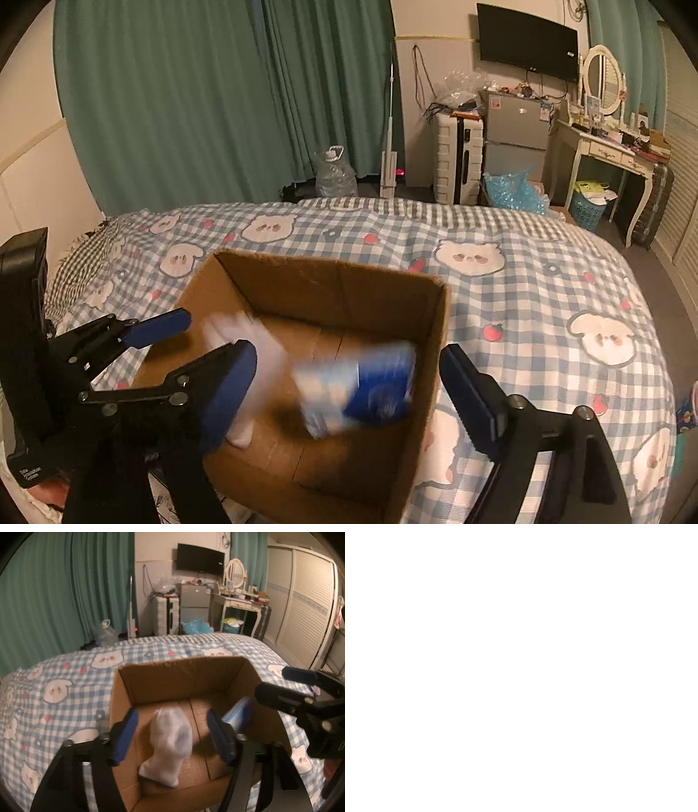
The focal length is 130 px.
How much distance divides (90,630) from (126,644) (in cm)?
180.0

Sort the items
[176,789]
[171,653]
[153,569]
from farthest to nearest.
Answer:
[153,569] > [171,653] > [176,789]

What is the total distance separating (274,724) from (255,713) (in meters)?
0.044

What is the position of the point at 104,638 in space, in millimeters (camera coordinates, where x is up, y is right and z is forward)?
(436, -739, 1320)

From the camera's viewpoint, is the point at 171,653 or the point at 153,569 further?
the point at 153,569

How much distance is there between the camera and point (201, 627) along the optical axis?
1.325 m

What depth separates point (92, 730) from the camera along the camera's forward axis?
0.214 meters

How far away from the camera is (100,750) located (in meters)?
0.060

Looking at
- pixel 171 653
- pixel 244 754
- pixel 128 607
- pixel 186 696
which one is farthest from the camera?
pixel 128 607

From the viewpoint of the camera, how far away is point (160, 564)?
130.6cm

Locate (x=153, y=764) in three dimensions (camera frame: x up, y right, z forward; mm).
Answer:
(-122, -24, 155)

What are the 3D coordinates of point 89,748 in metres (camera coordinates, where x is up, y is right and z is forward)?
(-0.045, -0.051, 0.063)

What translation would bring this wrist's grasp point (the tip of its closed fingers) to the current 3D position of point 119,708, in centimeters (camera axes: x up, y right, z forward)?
(-0.6, -6.5, 2.7)

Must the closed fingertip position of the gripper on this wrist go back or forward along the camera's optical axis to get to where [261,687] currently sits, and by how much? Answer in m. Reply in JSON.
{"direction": "back", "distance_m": 0.044}

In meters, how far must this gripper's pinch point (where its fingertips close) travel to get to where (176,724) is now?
0.048

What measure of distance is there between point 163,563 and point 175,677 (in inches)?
73.67

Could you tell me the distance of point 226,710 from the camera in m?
0.255

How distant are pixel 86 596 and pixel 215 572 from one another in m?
1.890

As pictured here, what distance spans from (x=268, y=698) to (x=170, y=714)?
0.125 meters

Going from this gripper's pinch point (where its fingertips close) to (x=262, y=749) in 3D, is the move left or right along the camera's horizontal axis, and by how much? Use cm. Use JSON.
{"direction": "right", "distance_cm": 5.7}

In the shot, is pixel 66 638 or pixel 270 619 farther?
pixel 270 619

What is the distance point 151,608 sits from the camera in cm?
173.1

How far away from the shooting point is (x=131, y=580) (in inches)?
55.77

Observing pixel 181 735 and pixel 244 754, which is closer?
pixel 244 754

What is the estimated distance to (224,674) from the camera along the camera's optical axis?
233 millimetres

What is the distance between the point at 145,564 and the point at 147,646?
167.2cm

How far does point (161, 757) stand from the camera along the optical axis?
0.153 meters
